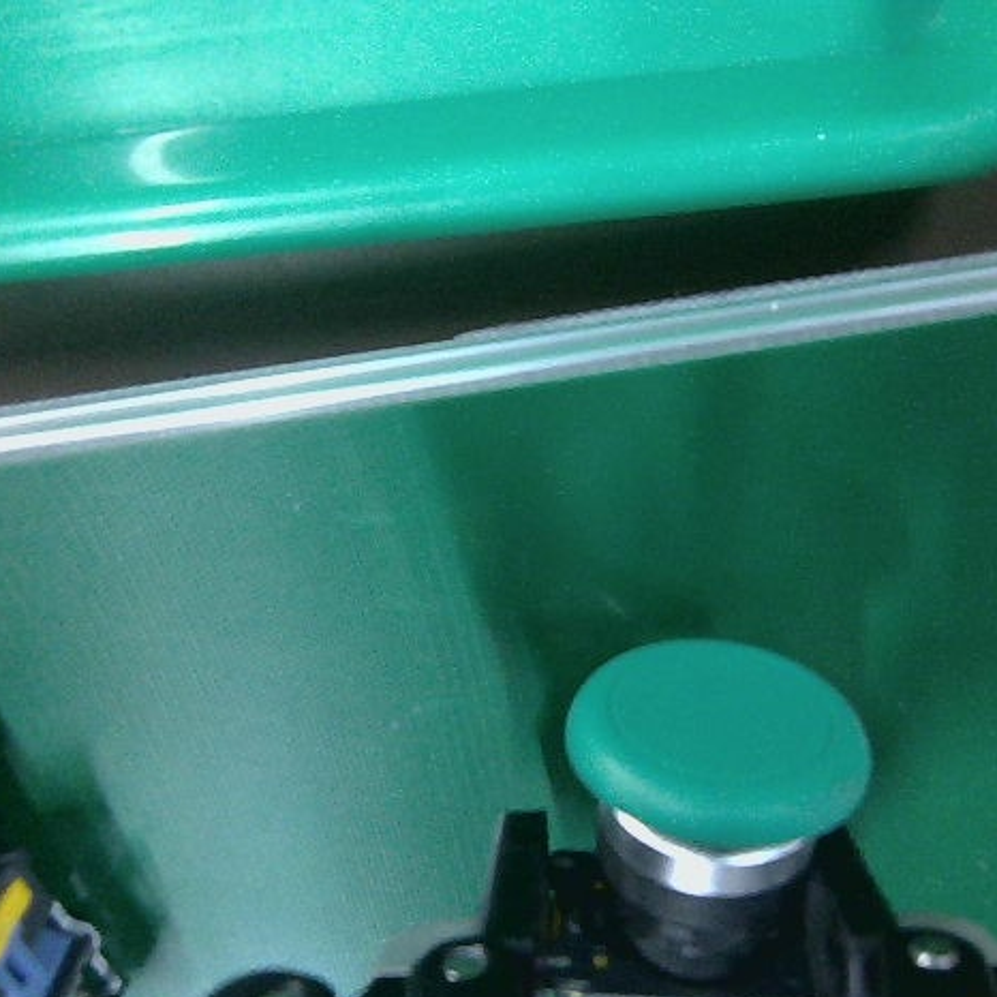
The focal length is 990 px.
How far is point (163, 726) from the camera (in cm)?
15.3
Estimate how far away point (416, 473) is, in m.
0.137
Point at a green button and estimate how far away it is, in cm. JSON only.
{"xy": [722, 743], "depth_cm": 13.4}
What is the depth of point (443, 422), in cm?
13.4
